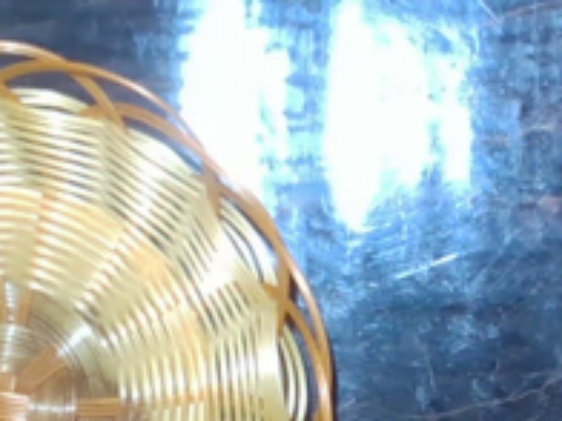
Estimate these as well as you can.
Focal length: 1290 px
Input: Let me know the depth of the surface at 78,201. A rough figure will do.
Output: 0.42 meters
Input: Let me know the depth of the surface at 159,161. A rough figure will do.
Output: 0.41 meters
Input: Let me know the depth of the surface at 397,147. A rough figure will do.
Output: 0.43 meters
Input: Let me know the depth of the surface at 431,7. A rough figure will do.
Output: 0.43 meters
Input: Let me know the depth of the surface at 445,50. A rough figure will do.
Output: 0.43 meters
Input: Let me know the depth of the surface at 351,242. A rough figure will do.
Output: 0.42 meters
